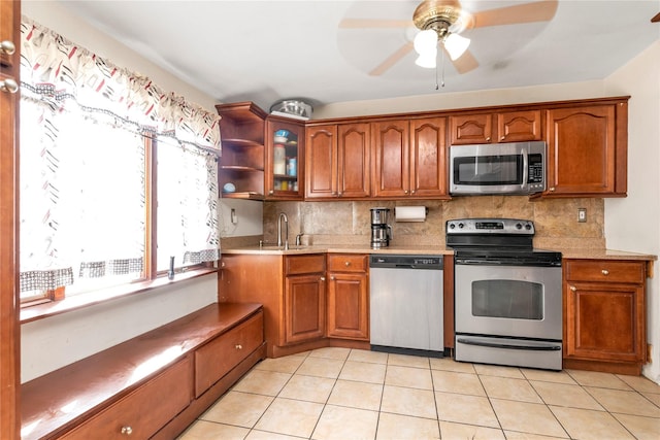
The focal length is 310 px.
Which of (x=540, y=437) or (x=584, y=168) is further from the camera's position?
(x=584, y=168)

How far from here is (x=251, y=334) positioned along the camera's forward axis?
8.01ft

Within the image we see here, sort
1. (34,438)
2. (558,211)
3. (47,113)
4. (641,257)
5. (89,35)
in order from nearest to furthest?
1. (34,438)
2. (47,113)
3. (89,35)
4. (641,257)
5. (558,211)

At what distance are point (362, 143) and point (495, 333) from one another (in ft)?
6.55

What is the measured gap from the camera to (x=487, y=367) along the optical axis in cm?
246

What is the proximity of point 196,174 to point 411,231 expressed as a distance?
208 cm

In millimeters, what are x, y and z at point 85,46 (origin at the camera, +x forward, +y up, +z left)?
(1742, 976, 1380)

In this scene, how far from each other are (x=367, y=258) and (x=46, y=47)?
2396 millimetres

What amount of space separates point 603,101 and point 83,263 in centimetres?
380

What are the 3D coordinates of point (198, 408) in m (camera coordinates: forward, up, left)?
(1.81, -1.10, 0.77)

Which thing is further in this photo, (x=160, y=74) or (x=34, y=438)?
(x=160, y=74)

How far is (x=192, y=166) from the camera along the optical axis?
95.8 inches

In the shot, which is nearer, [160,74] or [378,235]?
[160,74]

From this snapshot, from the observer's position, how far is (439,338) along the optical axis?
2.58m

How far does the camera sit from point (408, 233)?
10.4ft

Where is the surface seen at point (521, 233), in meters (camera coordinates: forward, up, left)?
(2.87, -0.12, -1.77)

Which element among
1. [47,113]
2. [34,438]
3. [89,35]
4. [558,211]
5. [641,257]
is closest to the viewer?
[34,438]

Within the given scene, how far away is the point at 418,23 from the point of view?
1728mm

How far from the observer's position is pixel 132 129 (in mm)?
1890

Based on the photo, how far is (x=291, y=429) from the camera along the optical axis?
1.70 meters

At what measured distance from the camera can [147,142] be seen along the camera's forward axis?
83.2 inches

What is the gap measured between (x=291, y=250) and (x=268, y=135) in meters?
1.14

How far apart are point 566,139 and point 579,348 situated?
5.44ft
